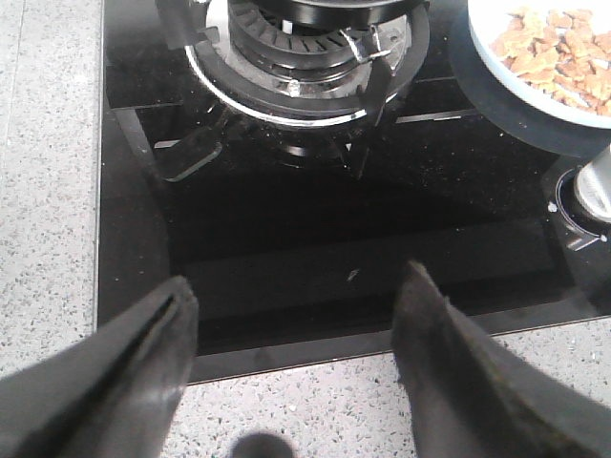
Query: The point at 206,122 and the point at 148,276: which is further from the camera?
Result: point at 206,122
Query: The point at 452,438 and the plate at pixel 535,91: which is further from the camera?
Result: plate at pixel 535,91
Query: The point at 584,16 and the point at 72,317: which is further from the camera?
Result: point at 584,16
